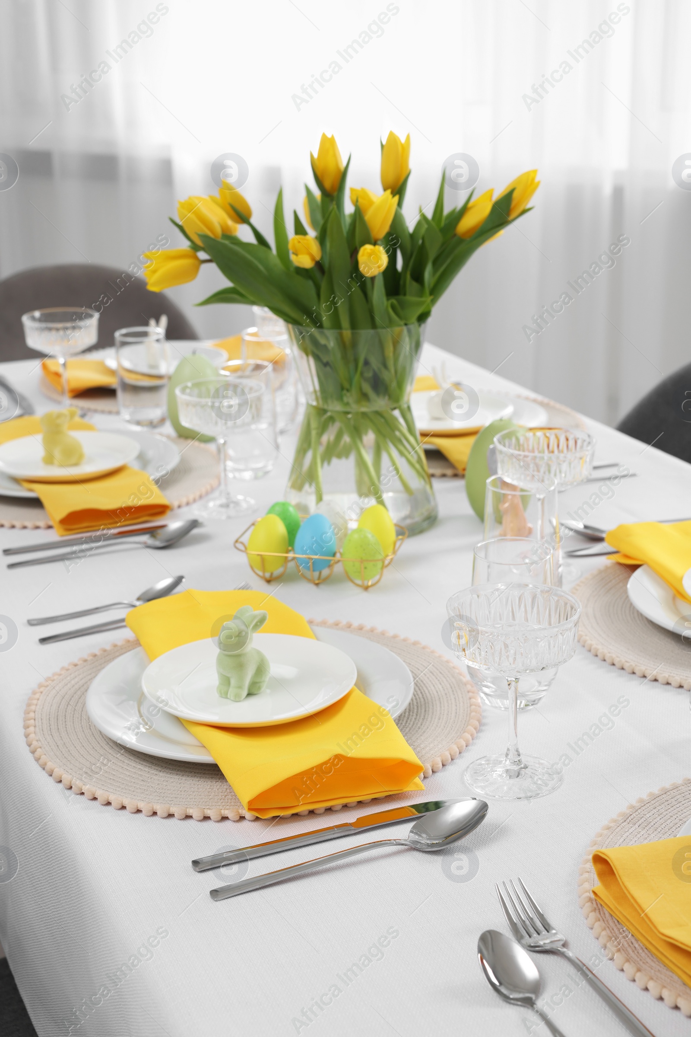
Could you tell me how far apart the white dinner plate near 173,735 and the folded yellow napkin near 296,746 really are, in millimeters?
100 mm
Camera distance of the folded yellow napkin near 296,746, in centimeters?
119.9 cm
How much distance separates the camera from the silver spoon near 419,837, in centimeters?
112.8 cm
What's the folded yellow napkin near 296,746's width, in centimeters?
12.9 cm
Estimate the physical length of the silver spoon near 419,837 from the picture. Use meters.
0.211 m
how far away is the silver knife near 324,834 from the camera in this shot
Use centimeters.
113.4 cm
